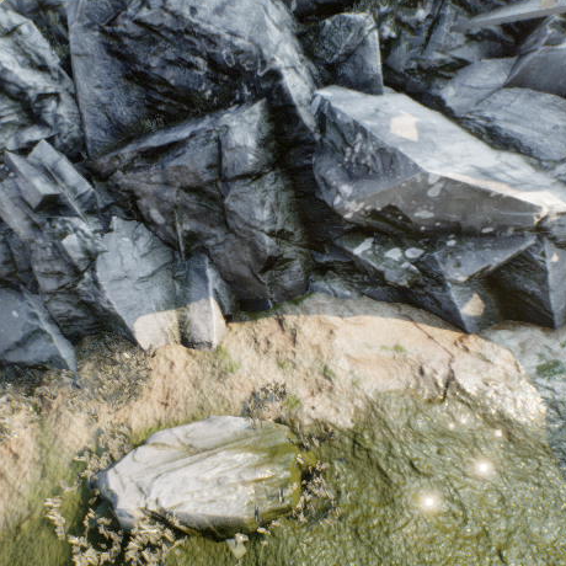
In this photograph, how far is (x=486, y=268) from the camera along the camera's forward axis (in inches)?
373

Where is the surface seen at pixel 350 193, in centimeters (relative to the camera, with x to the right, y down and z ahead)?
(148, -200, 904)

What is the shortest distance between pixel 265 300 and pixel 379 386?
343 cm

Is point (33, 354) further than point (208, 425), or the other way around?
point (33, 354)

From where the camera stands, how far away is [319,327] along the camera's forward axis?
960cm

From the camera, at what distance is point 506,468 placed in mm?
7360

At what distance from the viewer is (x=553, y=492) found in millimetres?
7072

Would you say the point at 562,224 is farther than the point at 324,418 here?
Yes

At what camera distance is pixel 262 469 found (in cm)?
707

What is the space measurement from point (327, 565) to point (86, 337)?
24.8ft

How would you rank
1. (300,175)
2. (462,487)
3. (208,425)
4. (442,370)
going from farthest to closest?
(300,175) > (442,370) > (208,425) > (462,487)

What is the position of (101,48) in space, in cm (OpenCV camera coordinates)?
(-419, -538, 887)

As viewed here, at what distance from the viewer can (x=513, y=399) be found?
822 cm

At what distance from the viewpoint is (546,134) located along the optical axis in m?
9.26

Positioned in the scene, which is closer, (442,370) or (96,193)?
(442,370)

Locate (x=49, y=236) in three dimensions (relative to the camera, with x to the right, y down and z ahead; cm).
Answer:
(-559, -110, 905)

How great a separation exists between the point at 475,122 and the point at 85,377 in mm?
10994

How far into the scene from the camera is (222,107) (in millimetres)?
8968

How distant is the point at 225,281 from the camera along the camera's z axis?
32.8 ft

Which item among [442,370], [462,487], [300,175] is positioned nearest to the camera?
[462,487]

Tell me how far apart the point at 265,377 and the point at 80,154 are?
701 cm

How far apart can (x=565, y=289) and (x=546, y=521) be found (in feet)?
18.2

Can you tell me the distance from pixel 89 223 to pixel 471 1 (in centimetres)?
1035
